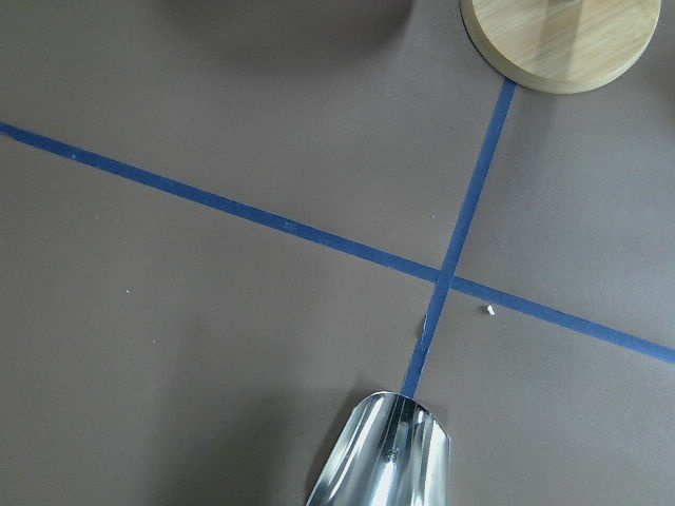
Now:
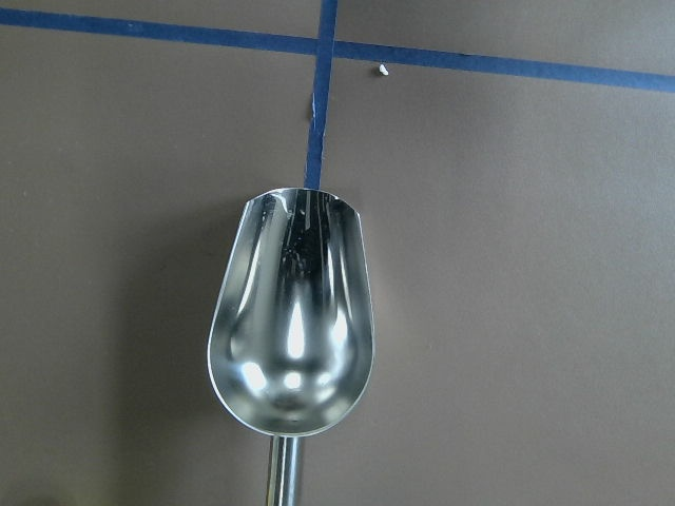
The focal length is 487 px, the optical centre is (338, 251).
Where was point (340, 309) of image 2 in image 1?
out of view
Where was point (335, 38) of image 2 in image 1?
[455, 273]
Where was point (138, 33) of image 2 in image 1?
[291, 230]
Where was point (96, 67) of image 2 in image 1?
[248, 250]
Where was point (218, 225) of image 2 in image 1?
[316, 409]
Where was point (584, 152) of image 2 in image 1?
[649, 419]
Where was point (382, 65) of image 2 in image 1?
[490, 305]
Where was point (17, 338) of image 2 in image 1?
[105, 471]
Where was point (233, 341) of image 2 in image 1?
out of view
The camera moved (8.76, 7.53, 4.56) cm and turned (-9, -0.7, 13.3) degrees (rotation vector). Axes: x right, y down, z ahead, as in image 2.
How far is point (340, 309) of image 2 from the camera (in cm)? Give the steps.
Same point in image 1: out of view, so can't triangulate
Depth: about 30.2 cm
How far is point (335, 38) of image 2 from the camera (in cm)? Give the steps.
Same point in image 1: (455, 273)
Lens distortion: small
Corrected for the turn = (455, 273) rotated by (9, 0.7, -13.3) degrees = (455, 168)
Disparity in y = 168 - 38 = 130 px
Pixels from centre = 168 - 251 = -83 px
Depth = (focal length * move down - pixels from centre * move ahead) / disparity = (487 * 7.53 - (-83) * 4.56) / 130 = (3667.11 - (-378.48)) / 130 = 4045.59 / 130 = 31.1 cm
